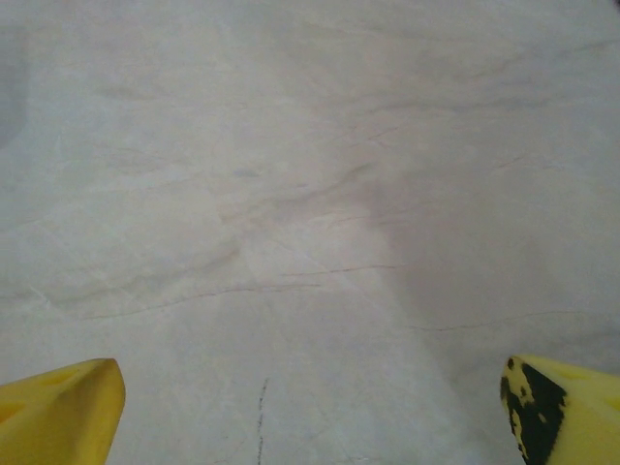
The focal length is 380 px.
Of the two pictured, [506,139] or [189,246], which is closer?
[189,246]

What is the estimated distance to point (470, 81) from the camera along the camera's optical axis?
0.914 feet

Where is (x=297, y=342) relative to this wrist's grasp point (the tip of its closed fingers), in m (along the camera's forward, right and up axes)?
(0.081, -0.005, -0.014)

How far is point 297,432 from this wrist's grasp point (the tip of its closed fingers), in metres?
0.08

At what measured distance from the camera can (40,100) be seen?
0.26 meters

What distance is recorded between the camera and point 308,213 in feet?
0.69

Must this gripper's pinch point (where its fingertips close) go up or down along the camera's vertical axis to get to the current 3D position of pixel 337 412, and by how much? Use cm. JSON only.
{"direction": "down", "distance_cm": 3.9}

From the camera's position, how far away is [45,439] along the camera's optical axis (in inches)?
2.71

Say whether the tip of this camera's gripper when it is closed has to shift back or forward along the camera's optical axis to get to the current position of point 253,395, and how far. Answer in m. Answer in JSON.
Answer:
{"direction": "forward", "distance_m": 0.068}

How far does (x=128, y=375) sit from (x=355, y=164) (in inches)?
6.46

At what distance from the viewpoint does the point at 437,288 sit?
18.9 centimetres

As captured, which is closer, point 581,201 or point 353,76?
point 581,201

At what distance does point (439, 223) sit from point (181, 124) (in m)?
0.17

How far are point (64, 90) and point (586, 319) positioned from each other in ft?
1.13

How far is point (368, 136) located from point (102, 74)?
0.646ft

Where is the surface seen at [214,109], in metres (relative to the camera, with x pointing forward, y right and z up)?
(0.255, -0.061, 0.083)

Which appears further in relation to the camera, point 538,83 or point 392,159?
point 538,83

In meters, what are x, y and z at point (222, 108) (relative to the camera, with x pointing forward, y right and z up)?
(0.256, -0.056, 0.085)

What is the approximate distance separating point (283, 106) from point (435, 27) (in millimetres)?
162

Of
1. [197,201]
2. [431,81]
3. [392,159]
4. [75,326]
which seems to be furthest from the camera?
[431,81]

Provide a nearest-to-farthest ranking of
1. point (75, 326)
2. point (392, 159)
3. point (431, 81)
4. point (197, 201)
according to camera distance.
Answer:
point (75, 326), point (197, 201), point (392, 159), point (431, 81)

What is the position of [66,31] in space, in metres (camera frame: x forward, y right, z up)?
(0.300, -0.191, 0.161)

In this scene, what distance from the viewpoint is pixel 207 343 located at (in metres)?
0.17

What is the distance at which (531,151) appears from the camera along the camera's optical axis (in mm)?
242

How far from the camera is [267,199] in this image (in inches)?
8.51

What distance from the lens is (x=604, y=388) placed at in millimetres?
72

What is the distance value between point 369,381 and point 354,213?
89 millimetres
